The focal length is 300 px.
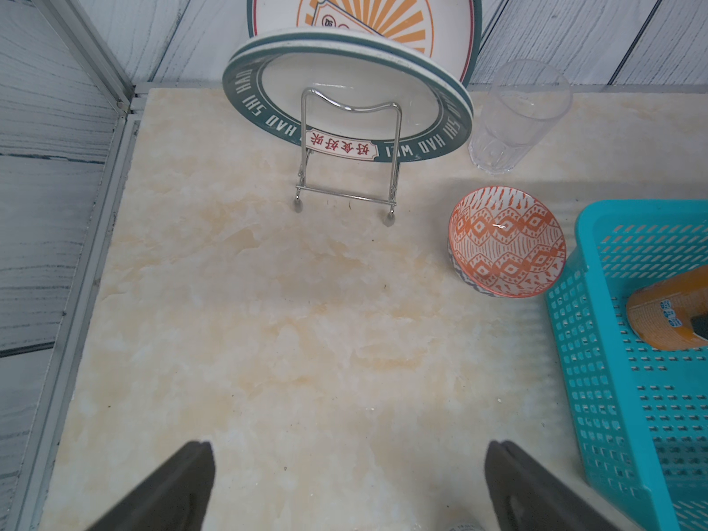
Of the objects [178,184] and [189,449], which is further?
[178,184]

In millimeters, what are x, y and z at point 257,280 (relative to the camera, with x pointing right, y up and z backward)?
(-107, -17, -326)

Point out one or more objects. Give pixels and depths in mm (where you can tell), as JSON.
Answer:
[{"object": "clear cup", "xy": [517, 115]}, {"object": "wire rack", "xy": [345, 111]}, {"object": "orange-patterned bowl", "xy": [505, 241], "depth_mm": 347}]

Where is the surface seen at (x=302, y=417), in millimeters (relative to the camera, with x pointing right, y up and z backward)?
(-50, -138, -280)

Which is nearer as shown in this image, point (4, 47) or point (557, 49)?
point (4, 47)

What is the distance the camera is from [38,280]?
12.30 inches

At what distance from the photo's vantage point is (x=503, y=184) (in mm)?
394

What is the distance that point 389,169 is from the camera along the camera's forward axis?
38.9cm

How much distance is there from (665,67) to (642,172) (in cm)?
17.8

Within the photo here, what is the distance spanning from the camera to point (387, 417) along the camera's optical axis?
0.285 metres

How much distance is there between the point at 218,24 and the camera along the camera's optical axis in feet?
1.279

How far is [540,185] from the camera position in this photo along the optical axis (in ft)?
1.303

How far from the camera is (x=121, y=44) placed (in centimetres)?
40.2

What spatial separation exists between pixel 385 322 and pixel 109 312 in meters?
0.295

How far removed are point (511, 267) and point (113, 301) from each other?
0.436 meters

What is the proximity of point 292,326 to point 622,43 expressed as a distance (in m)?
0.560

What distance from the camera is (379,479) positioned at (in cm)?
26.6

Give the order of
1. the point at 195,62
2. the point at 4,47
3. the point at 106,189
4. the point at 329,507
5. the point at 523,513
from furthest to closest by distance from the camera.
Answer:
1. the point at 195,62
2. the point at 106,189
3. the point at 4,47
4. the point at 329,507
5. the point at 523,513
